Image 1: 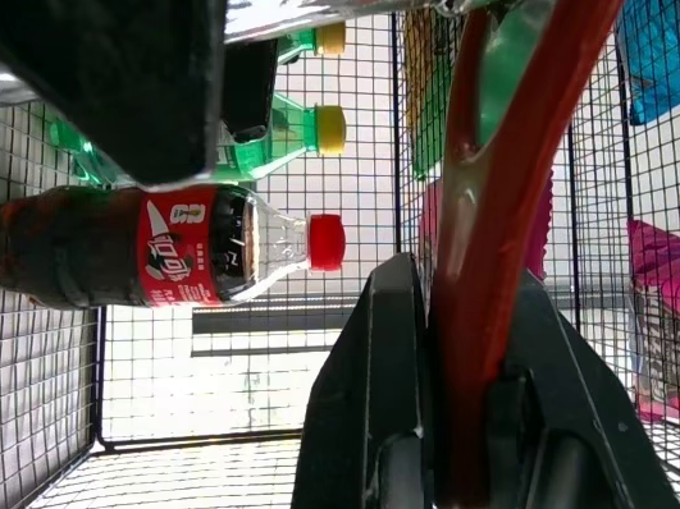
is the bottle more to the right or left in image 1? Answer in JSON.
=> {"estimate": "left"}
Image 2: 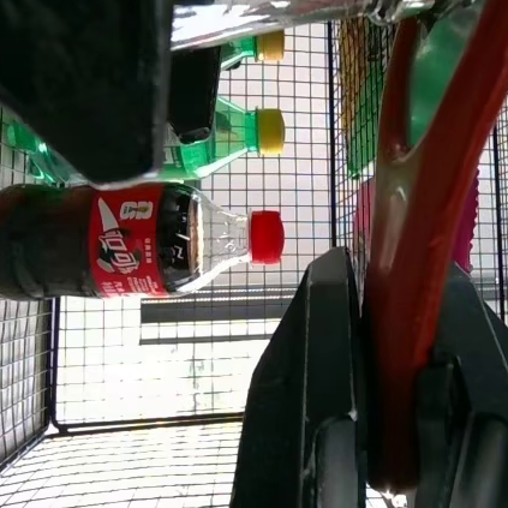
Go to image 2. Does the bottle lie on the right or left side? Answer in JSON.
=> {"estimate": "left"}
